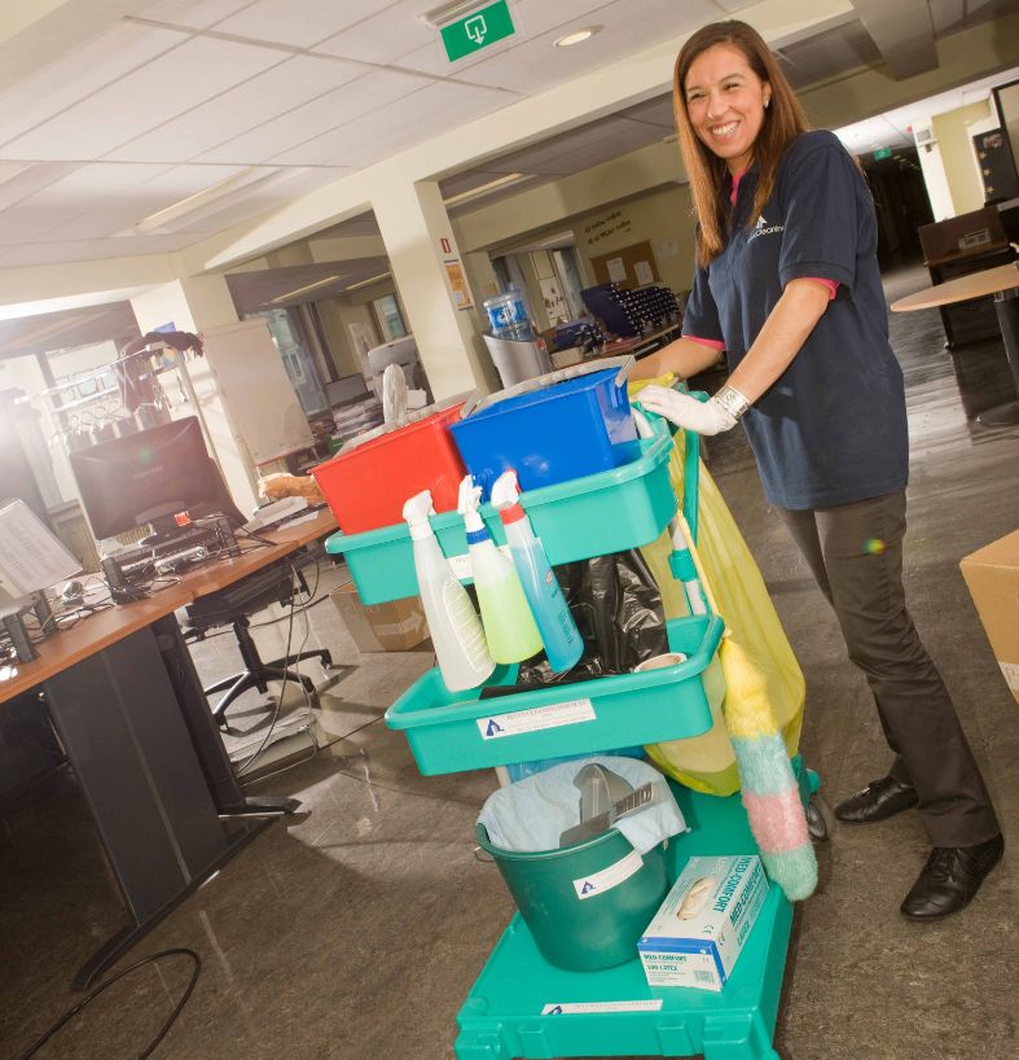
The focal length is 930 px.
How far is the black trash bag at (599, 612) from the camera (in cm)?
161.1
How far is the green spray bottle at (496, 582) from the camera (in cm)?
134.4
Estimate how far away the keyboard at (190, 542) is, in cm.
347.1
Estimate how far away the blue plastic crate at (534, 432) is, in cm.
132.9
